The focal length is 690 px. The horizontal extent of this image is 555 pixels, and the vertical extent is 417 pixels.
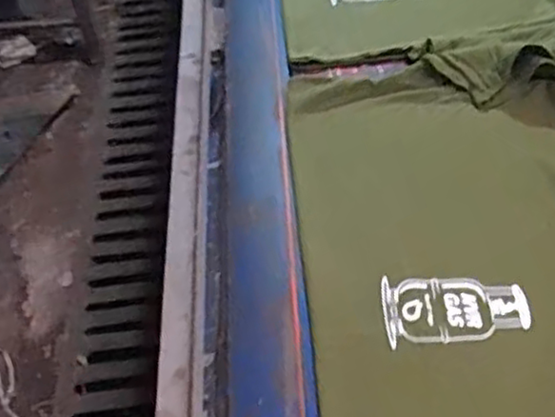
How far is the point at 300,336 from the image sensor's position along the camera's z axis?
59.4 cm

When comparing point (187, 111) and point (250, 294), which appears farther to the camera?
point (187, 111)

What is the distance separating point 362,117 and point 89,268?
1247 mm

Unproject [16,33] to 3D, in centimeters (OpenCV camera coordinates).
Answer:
(-89.2, -58.8, 245.0)

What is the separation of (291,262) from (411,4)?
457mm

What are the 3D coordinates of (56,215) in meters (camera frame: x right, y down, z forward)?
(-0.646, 0.025, 2.033)

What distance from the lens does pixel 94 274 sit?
1819mm

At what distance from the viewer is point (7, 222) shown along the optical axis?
2091 millimetres

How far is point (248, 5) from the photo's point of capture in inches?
37.59

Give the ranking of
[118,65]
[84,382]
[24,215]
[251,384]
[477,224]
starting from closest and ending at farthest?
[251,384]
[477,224]
[84,382]
[24,215]
[118,65]

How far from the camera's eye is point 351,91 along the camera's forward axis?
812 millimetres

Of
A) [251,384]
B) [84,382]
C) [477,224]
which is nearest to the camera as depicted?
[251,384]

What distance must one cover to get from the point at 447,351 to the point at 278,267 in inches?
6.69

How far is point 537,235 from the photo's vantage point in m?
0.66

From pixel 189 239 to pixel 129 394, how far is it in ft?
3.29

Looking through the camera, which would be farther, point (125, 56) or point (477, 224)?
point (125, 56)

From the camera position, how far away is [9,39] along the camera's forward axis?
2448 mm

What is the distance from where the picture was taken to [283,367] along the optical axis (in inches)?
22.85

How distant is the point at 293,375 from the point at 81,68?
1.99 m

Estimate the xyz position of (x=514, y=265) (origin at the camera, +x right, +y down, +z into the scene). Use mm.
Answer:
(224, 55, 651)

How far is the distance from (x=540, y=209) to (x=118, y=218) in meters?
1.48

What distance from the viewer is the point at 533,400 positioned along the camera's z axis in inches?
21.42

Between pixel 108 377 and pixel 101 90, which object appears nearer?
pixel 108 377
